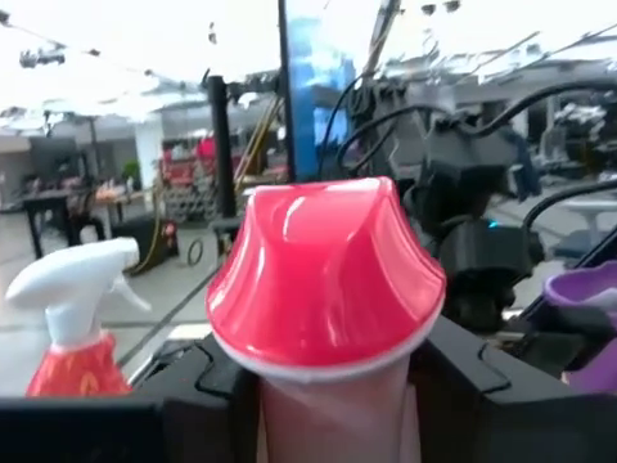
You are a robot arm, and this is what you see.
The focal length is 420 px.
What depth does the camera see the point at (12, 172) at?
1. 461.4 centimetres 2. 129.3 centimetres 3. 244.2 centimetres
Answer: 1
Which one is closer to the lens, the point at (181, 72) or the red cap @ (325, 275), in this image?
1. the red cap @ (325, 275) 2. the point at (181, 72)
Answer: 1
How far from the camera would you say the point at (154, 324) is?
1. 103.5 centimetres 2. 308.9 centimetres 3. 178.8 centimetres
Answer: 2
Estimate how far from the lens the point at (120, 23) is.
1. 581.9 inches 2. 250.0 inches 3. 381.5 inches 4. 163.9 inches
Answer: 4
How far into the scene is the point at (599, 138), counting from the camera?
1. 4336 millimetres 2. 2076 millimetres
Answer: 1
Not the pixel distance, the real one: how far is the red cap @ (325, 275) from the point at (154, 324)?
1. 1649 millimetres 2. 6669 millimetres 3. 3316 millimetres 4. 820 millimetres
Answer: 3
